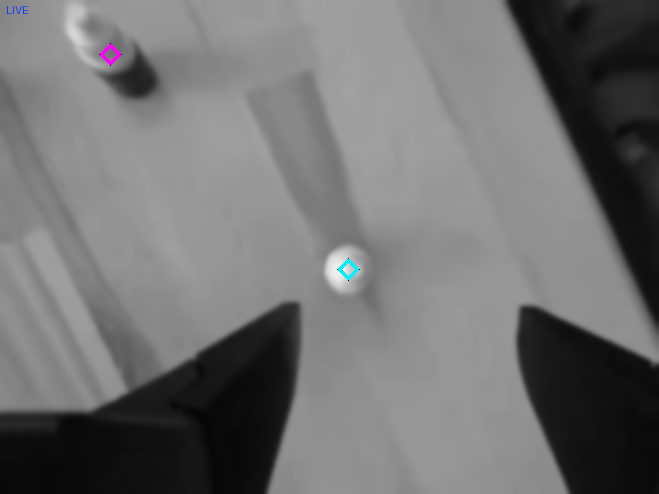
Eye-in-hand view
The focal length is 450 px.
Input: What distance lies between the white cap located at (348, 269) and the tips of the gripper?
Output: ~55 mm
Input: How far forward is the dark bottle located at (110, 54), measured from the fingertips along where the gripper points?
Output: ~66 mm
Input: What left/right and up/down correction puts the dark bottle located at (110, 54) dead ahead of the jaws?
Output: 100 mm to the left, 67 mm up
